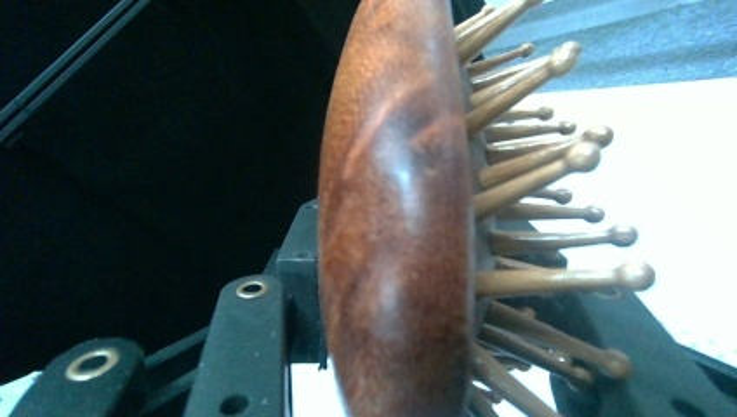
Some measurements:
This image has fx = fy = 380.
Pixel <28, 32> is at a depth of 79.5 cm.
The range from the camera to pixel <197, 153> is 107.0 cm.
The picture puts pixel <214, 158> at a depth of 110.0 cm.
The z-distance from the camera to pixel <70, 42> is 83.0 cm.
From the viewpoint of this photo, pixel <39, 334> is 95.7 cm away.
